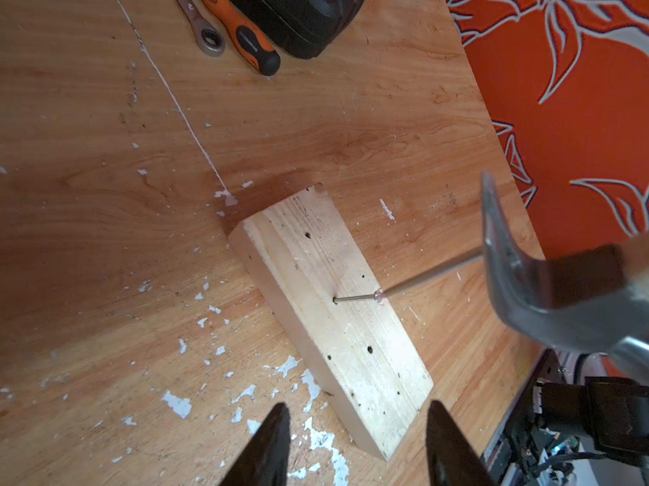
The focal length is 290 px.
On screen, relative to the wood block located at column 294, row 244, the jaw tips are lower.
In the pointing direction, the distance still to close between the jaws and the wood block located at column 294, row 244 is 13.3cm.
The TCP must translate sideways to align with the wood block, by 4.7cm left.
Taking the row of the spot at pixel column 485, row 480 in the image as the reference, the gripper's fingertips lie above it.
